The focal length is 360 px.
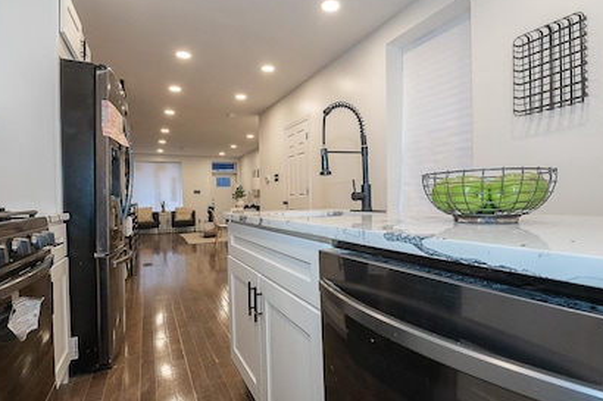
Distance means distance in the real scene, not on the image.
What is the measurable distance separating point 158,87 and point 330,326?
4.54 meters

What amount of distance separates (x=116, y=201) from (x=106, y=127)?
0.45 m

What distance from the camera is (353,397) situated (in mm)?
754

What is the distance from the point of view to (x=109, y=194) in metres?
2.05

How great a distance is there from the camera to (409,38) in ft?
9.40

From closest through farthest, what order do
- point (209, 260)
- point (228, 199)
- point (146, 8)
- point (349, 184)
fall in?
point (146, 8), point (349, 184), point (209, 260), point (228, 199)

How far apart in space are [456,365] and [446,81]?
2520 millimetres

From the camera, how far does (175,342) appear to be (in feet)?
8.16

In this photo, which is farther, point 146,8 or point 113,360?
point 146,8

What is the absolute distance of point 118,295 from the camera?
2.25 metres

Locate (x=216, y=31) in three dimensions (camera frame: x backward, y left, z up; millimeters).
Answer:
(-3159, 712, 1442)

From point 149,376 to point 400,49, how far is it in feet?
9.70

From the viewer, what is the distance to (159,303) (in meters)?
3.48

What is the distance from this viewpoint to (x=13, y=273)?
3.49 feet

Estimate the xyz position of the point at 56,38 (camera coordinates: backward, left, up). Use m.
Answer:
(-1.96, 1.27, 0.84)

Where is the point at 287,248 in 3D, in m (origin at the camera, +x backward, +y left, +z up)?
(-1.14, 0.04, -0.15)

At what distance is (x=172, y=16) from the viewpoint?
9.50 ft

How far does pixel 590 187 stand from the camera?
1602mm

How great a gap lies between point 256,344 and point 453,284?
1.14 meters

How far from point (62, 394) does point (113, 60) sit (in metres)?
3.13

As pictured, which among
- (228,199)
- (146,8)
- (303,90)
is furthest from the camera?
(228,199)

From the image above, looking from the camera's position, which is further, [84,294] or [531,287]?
[84,294]

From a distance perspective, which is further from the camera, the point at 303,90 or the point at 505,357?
the point at 303,90
